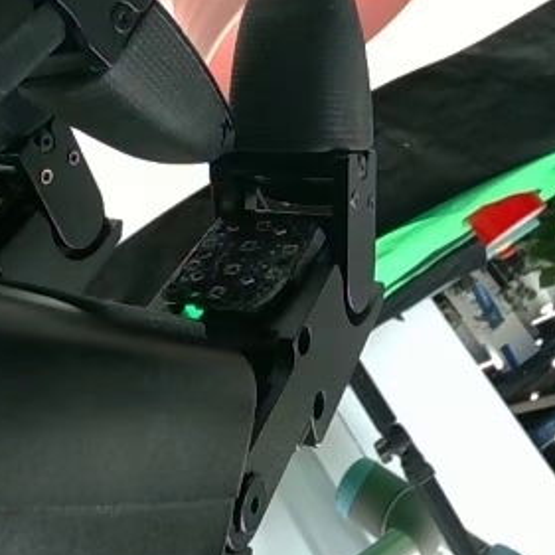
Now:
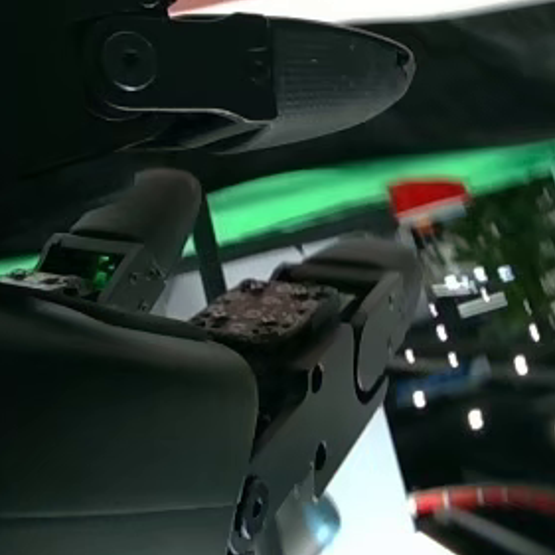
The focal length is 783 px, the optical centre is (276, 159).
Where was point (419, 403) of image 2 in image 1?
out of view
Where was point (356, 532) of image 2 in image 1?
out of view
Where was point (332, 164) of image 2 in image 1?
[414, 217]
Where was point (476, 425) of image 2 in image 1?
out of view
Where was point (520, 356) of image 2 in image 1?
out of view
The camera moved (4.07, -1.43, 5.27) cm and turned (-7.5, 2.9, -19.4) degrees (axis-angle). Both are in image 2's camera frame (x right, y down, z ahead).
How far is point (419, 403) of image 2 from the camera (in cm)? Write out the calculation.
Match in image 1: out of view, so can't triangulate
Depth by eye ≈ 509.5 cm
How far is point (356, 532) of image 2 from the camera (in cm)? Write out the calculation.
Match in image 1: out of view, so can't triangulate
Depth by eye ≈ 195.5 cm
